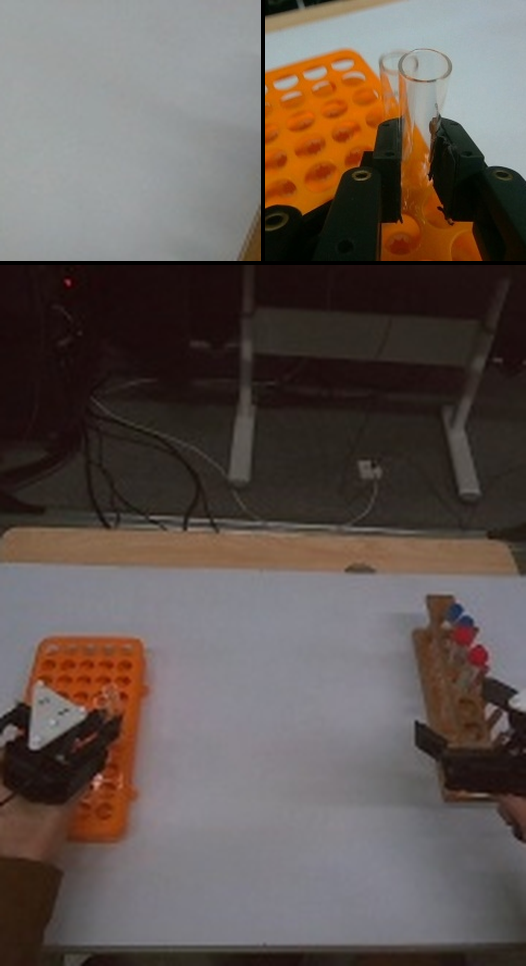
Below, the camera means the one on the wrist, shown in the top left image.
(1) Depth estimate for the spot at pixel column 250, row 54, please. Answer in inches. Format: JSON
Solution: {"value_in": 14}
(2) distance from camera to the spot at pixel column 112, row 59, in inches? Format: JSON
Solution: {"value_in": 14}
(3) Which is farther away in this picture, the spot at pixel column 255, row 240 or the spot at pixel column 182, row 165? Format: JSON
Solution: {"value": "spot at pixel column 182, row 165"}
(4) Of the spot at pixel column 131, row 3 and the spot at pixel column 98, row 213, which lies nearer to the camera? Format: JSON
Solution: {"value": "spot at pixel column 98, row 213"}
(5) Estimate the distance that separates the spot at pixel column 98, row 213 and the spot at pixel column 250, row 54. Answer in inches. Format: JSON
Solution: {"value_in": 6}
